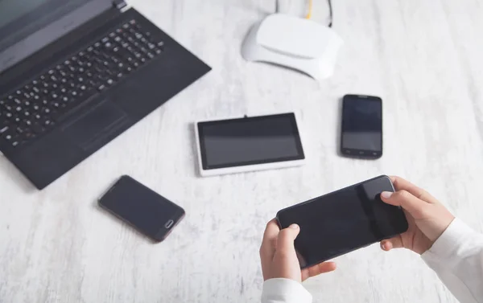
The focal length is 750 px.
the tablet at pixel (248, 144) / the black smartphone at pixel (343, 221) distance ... 0.20 metres
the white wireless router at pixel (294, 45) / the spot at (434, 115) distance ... 0.26 metres
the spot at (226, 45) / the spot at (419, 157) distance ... 0.38 metres
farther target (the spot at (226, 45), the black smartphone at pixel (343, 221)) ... the spot at (226, 45)
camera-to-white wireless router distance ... 1.28 metres
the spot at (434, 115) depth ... 1.25 metres
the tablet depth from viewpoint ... 1.19 metres
